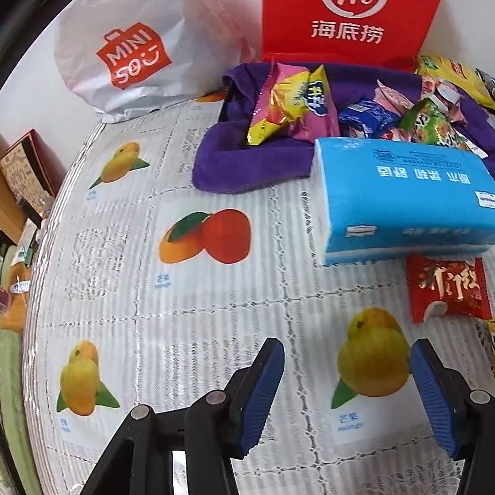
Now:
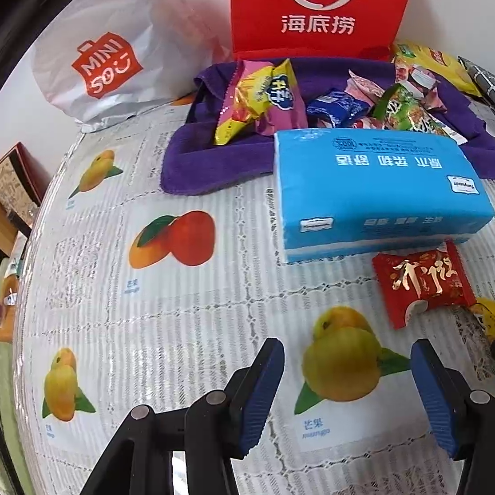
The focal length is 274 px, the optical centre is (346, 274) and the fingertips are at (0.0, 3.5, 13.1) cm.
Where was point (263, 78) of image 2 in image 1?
[300, 83]
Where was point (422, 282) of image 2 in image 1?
[447, 286]
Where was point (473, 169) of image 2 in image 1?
out of view
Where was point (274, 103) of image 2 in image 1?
[310, 108]
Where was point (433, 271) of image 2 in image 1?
[458, 279]
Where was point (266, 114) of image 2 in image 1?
[302, 119]
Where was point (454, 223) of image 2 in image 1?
[479, 235]
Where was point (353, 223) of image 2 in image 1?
[393, 231]
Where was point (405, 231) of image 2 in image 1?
[435, 240]
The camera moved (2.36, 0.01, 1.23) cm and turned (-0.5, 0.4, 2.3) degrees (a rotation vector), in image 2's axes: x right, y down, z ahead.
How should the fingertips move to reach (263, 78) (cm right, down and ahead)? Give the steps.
In image 1: (300, 83)
Lens distortion: too large to triangulate
Depth ~ 19.1 cm
Right of the camera ~ -7.5 cm
Down from the camera ~ -17.7 cm
Offset = (right, down, depth) - fingertips = (-7.5, -17.7, 19.1) - (0.0, 3.5, 13.1) = (-7.5, -21.2, 6.0) cm
Between the fingers? no
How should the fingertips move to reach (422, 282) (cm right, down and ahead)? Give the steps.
In image 1: (447, 286)
Lens distortion: too large to triangulate
Depth ~ 18.4 cm
Right of the camera = (x - centre x) * depth / focal length = (422 - 346) * 18.4 / 274 = 5.1 cm
Down from the camera = (y - centre y) * depth / focal length = (282 - 274) * 18.4 / 274 = 0.5 cm
Offset = (right, down, depth) - fingertips = (5.1, 0.5, 18.4) - (0.0, 3.5, 13.1) = (5.1, -3.0, 5.3) cm
Between the fingers? no
